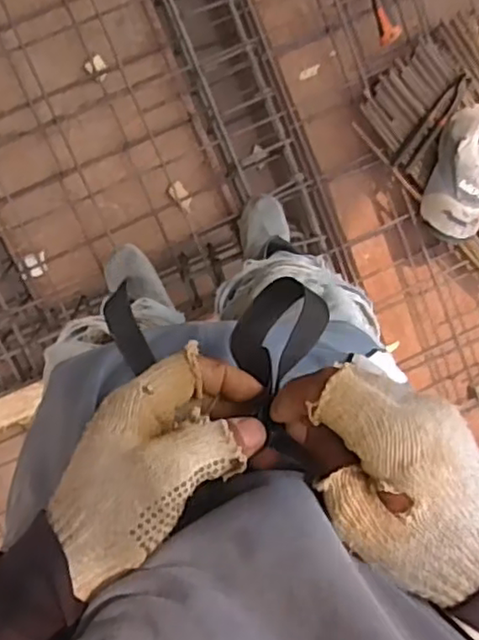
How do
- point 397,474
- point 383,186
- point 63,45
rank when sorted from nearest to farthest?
point 397,474 < point 63,45 < point 383,186

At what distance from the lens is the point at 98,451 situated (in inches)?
13.02

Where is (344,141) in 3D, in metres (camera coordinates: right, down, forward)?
(0.234, -0.400, 1.481)

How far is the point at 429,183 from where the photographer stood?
147.2 cm

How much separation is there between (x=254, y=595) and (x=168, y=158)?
1.224 meters

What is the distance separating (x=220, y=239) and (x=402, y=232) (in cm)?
44.4

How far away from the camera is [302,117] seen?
4.817 feet

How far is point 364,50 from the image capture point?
1.425m

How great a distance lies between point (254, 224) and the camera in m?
1.349

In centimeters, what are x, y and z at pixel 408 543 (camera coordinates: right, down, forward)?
(7.7, 10.2, 30.8)

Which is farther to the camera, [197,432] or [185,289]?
[185,289]

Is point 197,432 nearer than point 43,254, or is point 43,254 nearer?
point 197,432

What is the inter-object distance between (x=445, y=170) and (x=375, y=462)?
4.048 ft

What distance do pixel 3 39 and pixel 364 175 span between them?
81.9cm

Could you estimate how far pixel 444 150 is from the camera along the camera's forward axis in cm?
141.1

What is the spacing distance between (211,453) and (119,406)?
2.33 inches

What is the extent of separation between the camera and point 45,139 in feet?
4.462

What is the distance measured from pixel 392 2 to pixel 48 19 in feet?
2.394

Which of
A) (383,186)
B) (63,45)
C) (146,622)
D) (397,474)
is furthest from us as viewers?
(383,186)

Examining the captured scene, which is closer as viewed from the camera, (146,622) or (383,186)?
(146,622)

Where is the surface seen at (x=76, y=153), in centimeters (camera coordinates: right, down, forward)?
(-35.2, -36.1, 141.7)

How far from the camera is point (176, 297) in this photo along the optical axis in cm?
151.3

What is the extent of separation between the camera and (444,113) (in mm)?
1435
